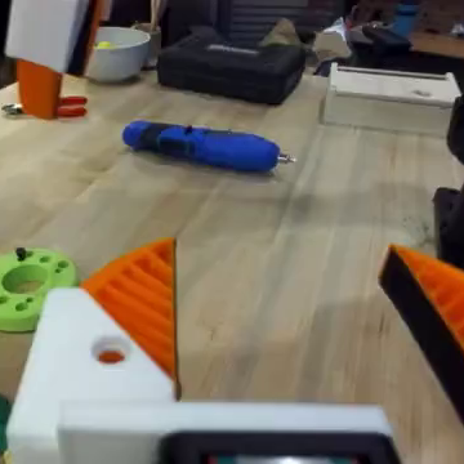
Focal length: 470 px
Prompt: Give me the longest visible dimension of the blue screwdriver. Answer in a sentence.
Response: The longest visible dimension of the blue screwdriver is 22.2 cm.

Prompt: Planning a pinch grasp on the blue screwdriver: how wide is it? Answer in a sentence.
Response: The blue screwdriver has a width of 4.3 cm.

Prompt: Can u tell how long the black case @ (253, 75) is
Answer in a sentence.
Response: The real-world length of the black case @ (253, 75) comes to approximately 25.0 cm.

Prompt: What depth would a depth sensor at the camera report for the black case @ (253, 75)? Answer in a sentence.
Response: The estimated depth of the black case @ (253, 75) from the camera is 76.5 cm.

Prompt: how far the white bowl @ (115, 63) from the black case @ (253, 75)
Answer in a sentence.
Response: From the white bowl @ (115, 63) to the black case @ (253, 75) it is 23.9 cm.

Prompt: Which is the closer of the two, the white bowl or the blue screwdriver? Answer in a sentence.
Response: The nearer to the camera, of the white bowl and the blue screwdriver, is the blue screwdriver.

